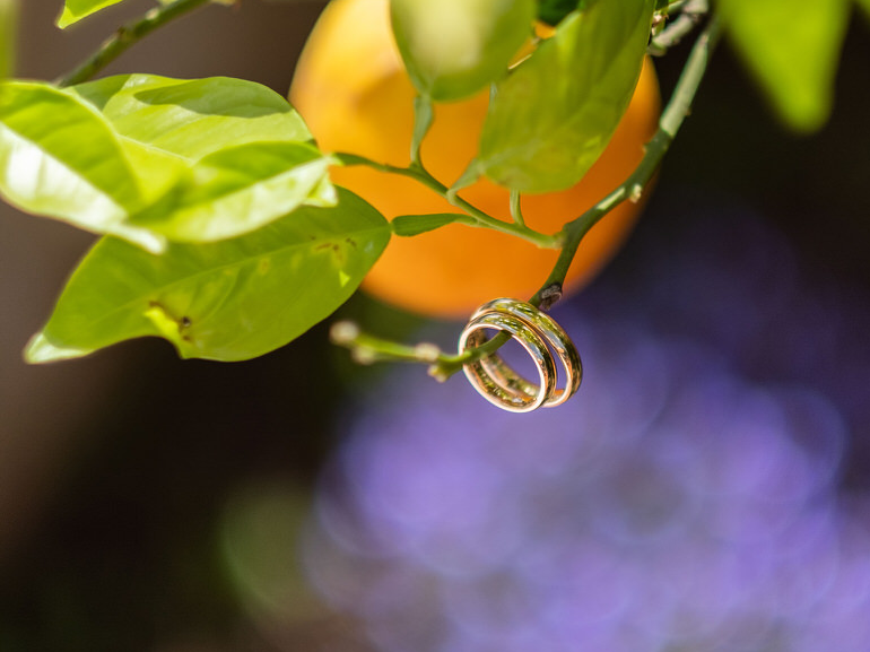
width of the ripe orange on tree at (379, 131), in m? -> 0.084 metres
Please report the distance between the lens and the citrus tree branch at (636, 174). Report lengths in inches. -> 9.7 inches
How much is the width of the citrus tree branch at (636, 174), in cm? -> 0.3 centimetres
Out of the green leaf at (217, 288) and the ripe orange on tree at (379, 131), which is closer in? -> the green leaf
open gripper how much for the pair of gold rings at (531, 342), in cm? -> 2.3 centimetres
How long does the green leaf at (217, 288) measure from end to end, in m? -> 0.057 metres
